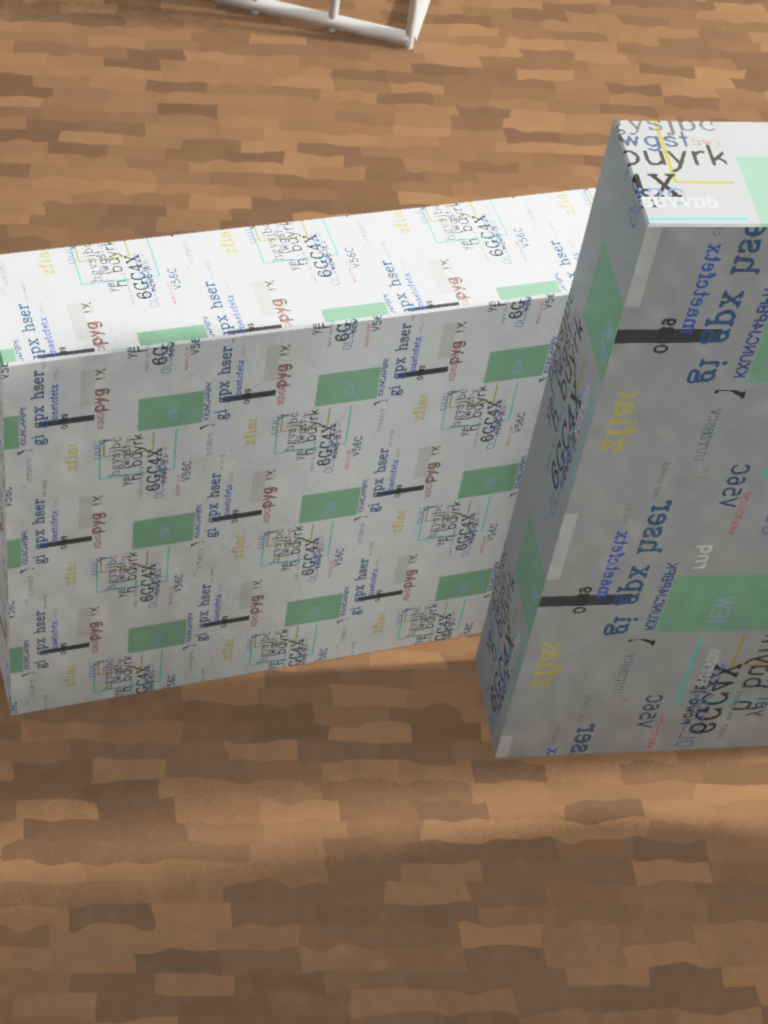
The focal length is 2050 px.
the spot at pixel [647, 654] z-depth: 0.809 m
the spot at pixel [673, 61] or the spot at pixel [188, 666] farther away: the spot at pixel [673, 61]
the spot at pixel [458, 775] depth value: 0.845 m
the spot at pixel [382, 205] camera range: 1.074 m
sensor-to-spot at pixel [235, 673] distance: 0.862 m
camera depth of the spot at pixel [477, 417]: 0.781 m
